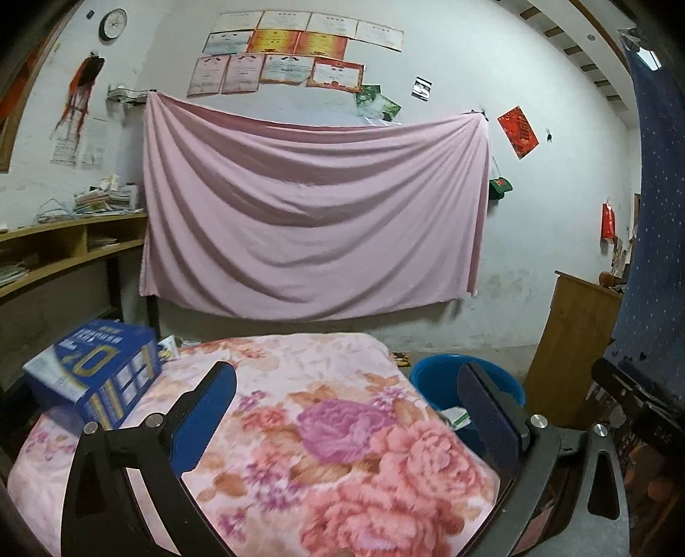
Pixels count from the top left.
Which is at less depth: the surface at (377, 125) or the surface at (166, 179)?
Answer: The surface at (166, 179) is nearer the lens.
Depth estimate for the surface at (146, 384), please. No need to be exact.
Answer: 26 centimeters from the camera.
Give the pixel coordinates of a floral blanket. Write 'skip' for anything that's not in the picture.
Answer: (343, 429)
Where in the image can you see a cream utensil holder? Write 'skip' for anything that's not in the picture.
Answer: skip
